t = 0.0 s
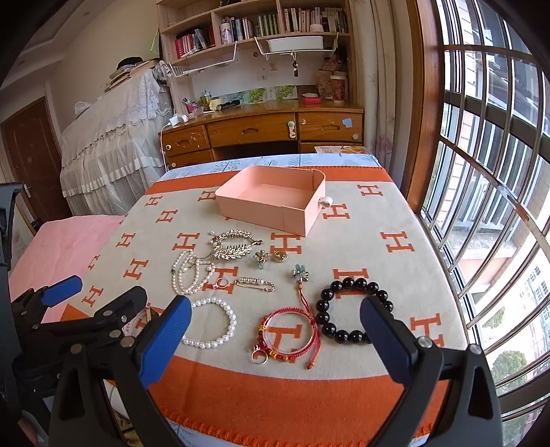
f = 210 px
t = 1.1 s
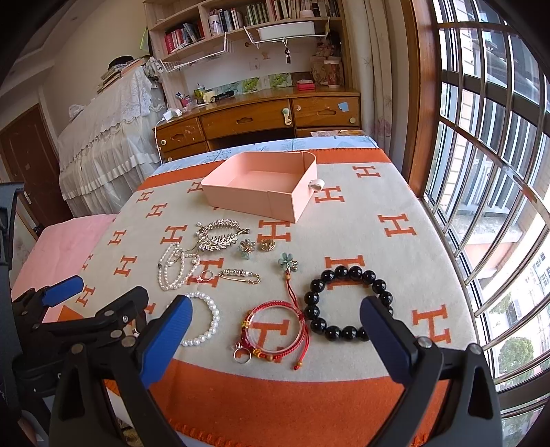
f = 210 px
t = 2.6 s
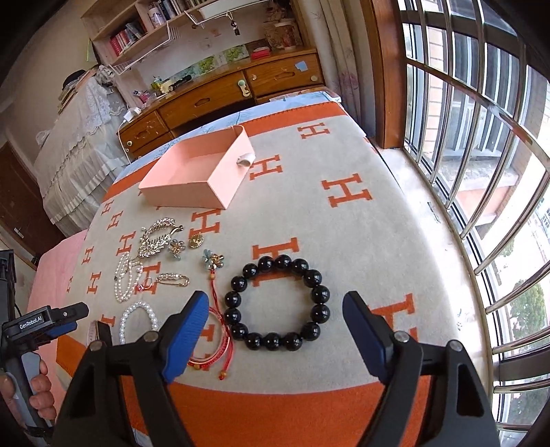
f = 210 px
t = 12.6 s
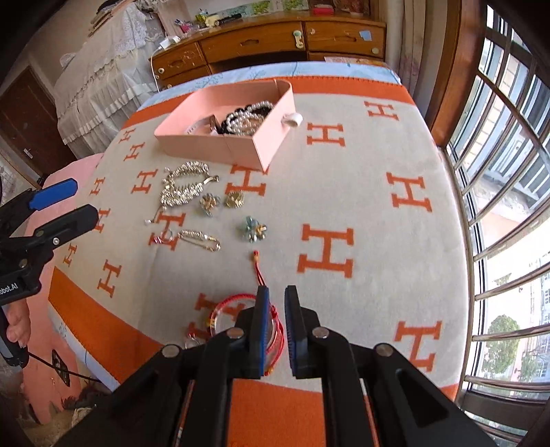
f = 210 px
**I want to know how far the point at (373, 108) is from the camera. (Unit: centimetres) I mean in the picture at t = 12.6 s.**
The depth is 24.0 cm.

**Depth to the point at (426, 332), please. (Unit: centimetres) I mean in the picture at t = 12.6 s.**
Around 12.8 cm.

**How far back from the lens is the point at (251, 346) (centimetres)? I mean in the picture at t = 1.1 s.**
The camera is 17.8 cm from the point at (251, 346).

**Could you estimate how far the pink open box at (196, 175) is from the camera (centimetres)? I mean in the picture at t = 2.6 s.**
Depth: 32.2 cm.

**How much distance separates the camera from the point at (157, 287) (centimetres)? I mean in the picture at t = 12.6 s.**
Depth: 18.9 cm.

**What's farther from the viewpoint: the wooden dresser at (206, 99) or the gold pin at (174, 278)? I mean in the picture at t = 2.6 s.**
Probably the wooden dresser.

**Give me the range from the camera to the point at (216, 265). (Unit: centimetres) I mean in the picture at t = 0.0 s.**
Its depth is about 29.5 cm.

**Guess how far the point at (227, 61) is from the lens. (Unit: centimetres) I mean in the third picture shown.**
Around 101.6 cm.

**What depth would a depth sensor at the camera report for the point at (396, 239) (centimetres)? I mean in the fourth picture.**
Estimated at 16.5 cm.

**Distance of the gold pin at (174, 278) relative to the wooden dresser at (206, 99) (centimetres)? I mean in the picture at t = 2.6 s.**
Close to 95.4 cm.

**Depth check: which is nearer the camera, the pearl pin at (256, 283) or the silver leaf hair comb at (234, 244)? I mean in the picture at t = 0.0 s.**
Closer: the pearl pin

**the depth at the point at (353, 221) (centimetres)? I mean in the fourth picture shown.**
18.0 cm from the camera.

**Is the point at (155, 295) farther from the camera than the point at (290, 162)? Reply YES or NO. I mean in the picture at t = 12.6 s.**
NO

